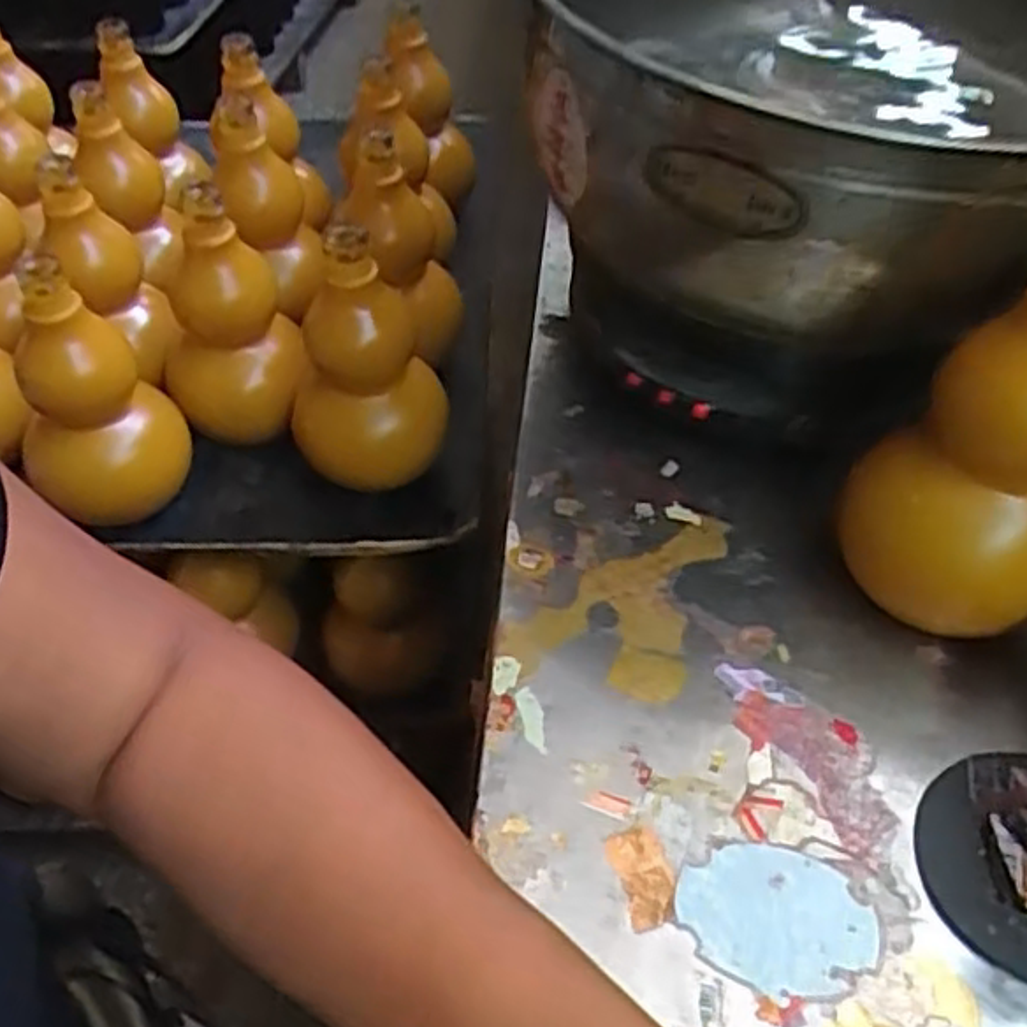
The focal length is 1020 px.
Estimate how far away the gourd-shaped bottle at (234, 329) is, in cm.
67.0
